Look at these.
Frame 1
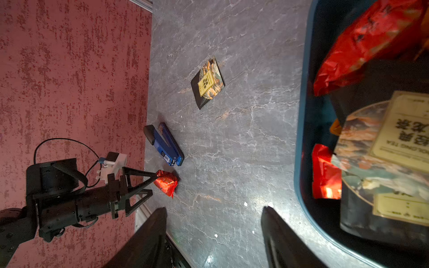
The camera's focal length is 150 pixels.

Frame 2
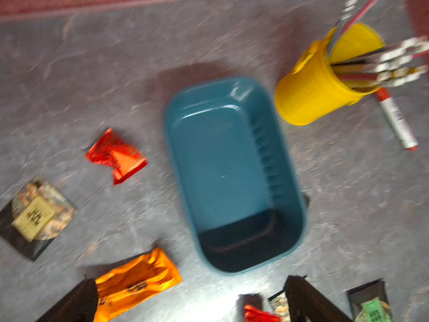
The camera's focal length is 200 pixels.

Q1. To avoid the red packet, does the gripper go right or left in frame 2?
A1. Right

